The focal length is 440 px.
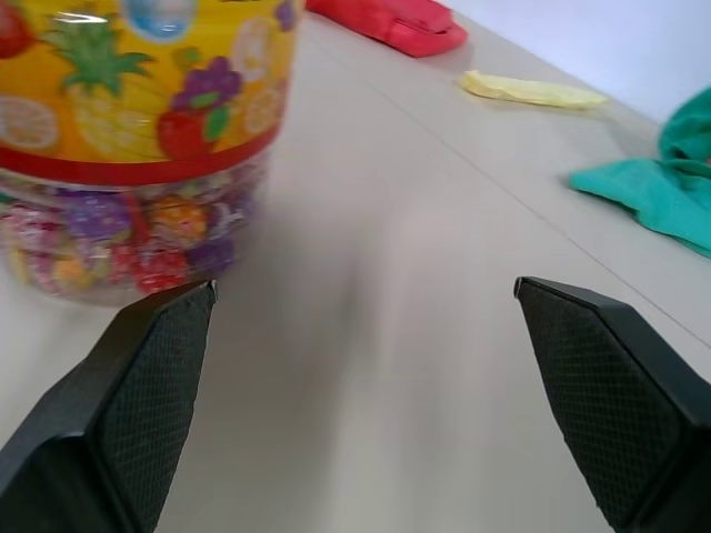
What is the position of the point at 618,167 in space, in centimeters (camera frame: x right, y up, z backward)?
(25.7, 9.2, -41.3)

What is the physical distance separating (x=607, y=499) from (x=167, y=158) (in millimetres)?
133

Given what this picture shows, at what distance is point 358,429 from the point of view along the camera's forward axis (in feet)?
0.565

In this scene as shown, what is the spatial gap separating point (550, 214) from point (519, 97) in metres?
0.211

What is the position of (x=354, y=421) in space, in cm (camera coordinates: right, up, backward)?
(0.3, -6.3, -17.5)

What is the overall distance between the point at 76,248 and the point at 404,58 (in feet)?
1.544

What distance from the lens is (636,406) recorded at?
6.3 cm

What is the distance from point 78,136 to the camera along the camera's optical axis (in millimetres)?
115

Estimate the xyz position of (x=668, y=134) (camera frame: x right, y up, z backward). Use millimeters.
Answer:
(326, 131, -440)

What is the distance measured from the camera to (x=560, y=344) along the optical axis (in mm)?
83

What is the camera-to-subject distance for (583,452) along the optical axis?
0.247ft

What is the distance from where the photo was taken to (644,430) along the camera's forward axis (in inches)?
2.41

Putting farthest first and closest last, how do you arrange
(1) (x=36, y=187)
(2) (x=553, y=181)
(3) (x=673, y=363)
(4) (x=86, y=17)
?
1. (2) (x=553, y=181)
2. (1) (x=36, y=187)
3. (4) (x=86, y=17)
4. (3) (x=673, y=363)

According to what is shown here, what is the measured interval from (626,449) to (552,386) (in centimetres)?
2.2

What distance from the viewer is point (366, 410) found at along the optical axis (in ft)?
0.589

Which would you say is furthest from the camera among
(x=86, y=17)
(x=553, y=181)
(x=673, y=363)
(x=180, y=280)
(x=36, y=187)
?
(x=553, y=181)

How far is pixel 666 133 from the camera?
44.2 centimetres

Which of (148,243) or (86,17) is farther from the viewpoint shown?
(148,243)

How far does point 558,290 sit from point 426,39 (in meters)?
0.494

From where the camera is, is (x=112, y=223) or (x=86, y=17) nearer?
(x=86, y=17)

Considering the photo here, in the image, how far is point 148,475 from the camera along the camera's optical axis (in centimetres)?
6.5

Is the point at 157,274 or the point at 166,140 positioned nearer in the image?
the point at 166,140
